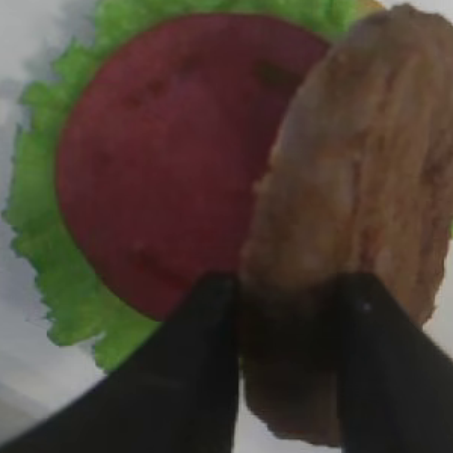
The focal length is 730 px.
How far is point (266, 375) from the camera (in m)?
0.121
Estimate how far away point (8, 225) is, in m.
0.211
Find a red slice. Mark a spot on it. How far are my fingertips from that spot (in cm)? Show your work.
Where the fingertips would meet: at (289, 329), depth ≈ 12.2 cm
Red slice: at (172, 126), depth ≈ 18.7 cm
Ahead = object depth - fingertip depth = 18.7 - 12.2 = 6.5 cm
Right of the fingertips ≈ -3.0 cm
Down from the fingertips ≈ -3.8 cm
Straight-line distance = sqrt(ahead^2 + right^2 + down^2) = sqrt(6.5^2 + (-3.0)^2 + (-3.8)^2) = 8.1 cm
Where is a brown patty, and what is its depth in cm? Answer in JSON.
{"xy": [367, 184], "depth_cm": 12.2}
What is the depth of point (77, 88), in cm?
18.8
